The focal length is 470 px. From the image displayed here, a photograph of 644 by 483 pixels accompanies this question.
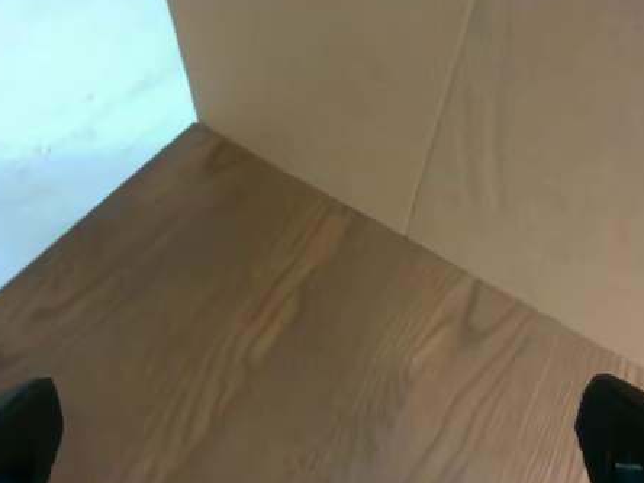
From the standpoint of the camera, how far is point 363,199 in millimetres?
701

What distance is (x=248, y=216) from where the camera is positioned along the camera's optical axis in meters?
0.719

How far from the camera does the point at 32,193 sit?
62.0 cm

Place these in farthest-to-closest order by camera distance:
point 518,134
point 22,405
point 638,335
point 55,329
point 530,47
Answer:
point 55,329 → point 638,335 → point 518,134 → point 530,47 → point 22,405

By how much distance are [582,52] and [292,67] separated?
1.091 ft

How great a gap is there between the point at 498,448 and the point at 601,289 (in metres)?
0.223

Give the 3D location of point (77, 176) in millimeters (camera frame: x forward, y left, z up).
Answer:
(669, 347, 93)

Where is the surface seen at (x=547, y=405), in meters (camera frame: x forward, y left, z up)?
(0.575, -0.279, -0.203)

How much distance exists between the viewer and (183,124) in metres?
0.804

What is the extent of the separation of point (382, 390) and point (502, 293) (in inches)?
8.81

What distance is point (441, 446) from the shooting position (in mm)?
548

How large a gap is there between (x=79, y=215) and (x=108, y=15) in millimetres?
289

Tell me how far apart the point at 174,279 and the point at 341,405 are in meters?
0.287

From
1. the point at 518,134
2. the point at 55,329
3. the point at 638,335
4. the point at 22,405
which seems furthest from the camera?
the point at 55,329

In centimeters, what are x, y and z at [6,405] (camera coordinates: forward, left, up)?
(8.1, 5.5, -2.8)

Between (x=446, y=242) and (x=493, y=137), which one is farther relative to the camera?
(x=446, y=242)

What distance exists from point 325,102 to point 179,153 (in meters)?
0.308

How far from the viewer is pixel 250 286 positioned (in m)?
0.655

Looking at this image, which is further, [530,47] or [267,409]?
[267,409]

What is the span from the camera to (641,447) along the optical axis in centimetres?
8.0

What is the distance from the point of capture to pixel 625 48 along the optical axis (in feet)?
1.169

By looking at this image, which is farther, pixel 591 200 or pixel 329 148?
pixel 329 148

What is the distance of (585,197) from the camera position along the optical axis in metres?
0.472
